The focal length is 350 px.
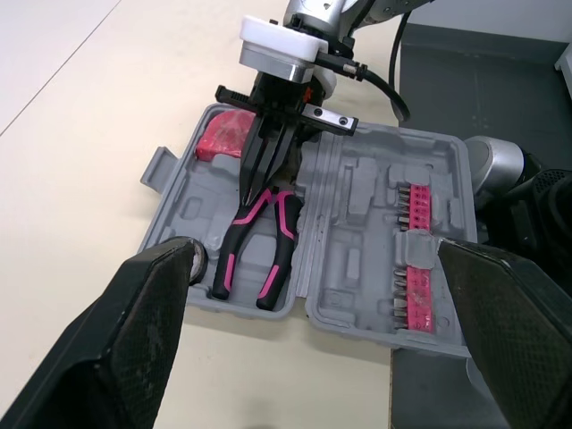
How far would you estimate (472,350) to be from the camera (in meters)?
0.084

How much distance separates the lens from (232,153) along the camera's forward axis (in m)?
0.309

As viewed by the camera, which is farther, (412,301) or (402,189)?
(402,189)

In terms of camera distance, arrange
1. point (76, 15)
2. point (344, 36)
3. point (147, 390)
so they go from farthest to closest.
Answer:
point (76, 15)
point (344, 36)
point (147, 390)

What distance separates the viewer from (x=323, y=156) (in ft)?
1.022

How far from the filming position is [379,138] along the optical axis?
1.085 ft

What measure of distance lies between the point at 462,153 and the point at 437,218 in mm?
73

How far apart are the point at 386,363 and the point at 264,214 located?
0.142 metres

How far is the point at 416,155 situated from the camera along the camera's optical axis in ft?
1.087

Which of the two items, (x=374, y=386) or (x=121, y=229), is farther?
(x=121, y=229)

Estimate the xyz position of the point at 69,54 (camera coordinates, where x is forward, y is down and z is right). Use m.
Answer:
(0.421, -0.194, -0.268)

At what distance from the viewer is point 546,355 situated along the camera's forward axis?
61 mm

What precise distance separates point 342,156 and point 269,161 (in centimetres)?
7.8

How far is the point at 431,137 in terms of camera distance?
32.3cm

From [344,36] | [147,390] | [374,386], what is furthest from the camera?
[344,36]

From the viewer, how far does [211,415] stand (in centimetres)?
21.9

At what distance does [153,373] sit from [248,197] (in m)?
0.219

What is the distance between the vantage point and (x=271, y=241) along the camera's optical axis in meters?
0.279

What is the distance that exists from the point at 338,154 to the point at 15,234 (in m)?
0.279

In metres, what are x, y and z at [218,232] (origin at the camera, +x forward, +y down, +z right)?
(0.275, 0.014, -0.056)

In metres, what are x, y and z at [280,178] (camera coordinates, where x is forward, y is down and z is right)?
(0.303, -0.031, -0.009)

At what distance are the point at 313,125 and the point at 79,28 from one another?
387 mm

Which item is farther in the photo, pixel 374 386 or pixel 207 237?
pixel 207 237
